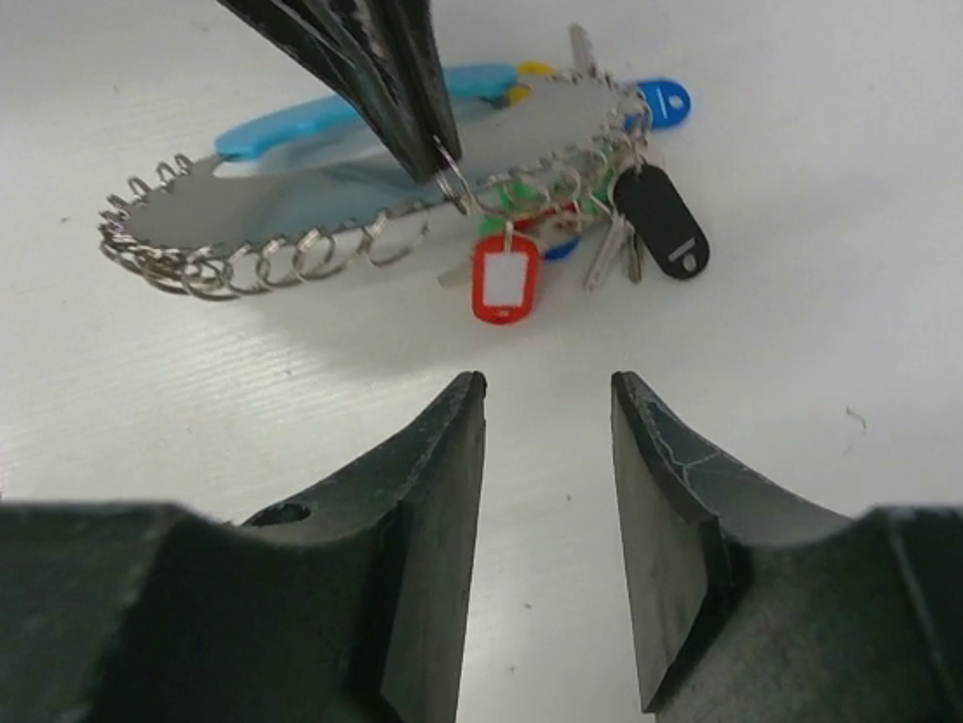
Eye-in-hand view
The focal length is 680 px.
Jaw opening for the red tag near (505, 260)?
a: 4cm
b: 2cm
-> b
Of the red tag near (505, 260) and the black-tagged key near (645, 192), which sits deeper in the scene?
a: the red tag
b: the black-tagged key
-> b
